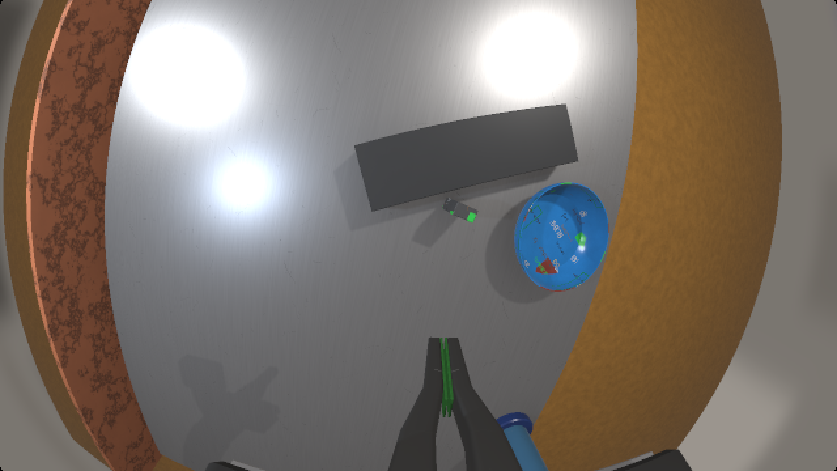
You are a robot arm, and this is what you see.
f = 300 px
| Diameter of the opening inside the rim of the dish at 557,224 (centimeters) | 13.8 |
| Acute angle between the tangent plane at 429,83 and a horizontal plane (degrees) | 0 |
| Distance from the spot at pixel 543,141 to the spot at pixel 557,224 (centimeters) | 12.2 |
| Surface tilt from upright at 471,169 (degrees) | 90 |
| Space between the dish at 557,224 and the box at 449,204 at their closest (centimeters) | 6.1 |
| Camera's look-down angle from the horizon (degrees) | 77 |
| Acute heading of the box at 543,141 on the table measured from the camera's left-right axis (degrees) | 14 |
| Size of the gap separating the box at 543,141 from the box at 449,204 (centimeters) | 1.1 |
